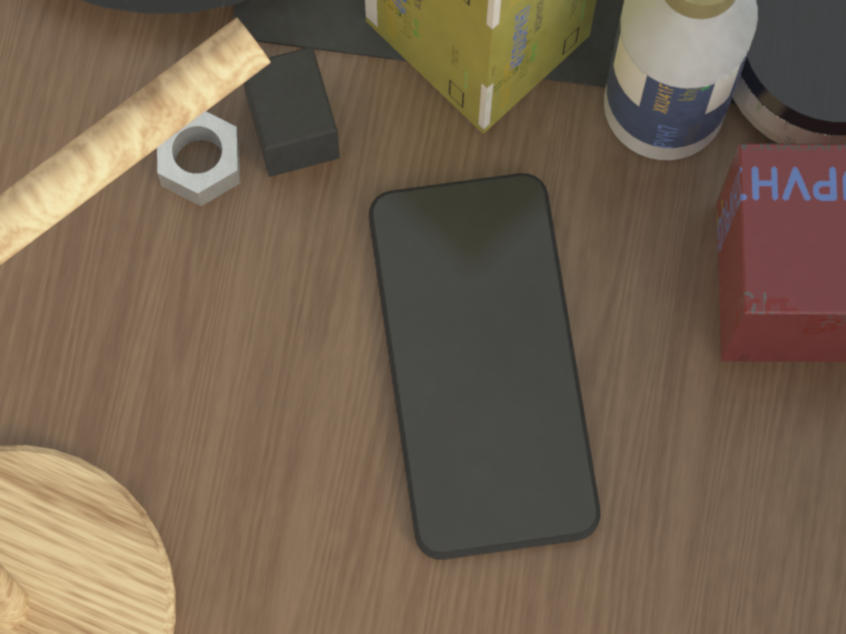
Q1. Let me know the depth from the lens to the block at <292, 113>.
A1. approximately 98.8 centimetres

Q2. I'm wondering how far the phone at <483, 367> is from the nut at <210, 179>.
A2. approximately 13.3 centimetres

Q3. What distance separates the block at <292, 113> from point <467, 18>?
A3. approximately 9.8 centimetres

